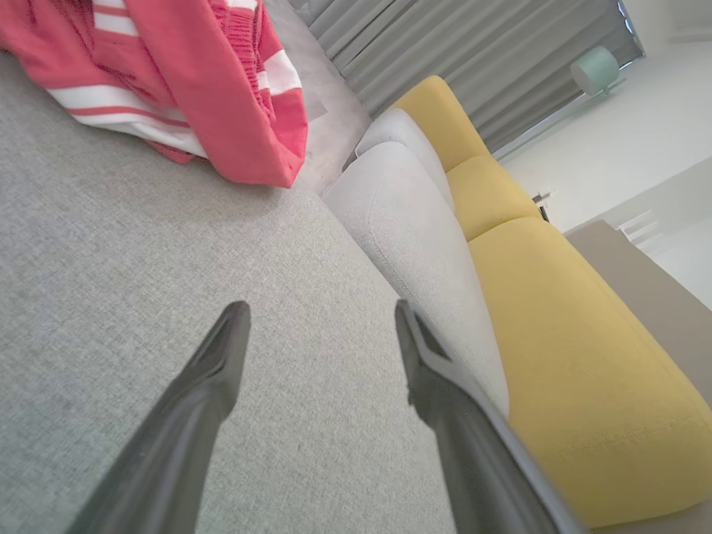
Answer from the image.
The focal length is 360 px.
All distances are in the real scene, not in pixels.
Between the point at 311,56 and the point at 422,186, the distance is 2.1 m.
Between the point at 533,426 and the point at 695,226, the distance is 1.5 m.
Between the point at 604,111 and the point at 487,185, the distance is 1.4 m.
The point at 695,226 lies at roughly 1.7 m from the camera.
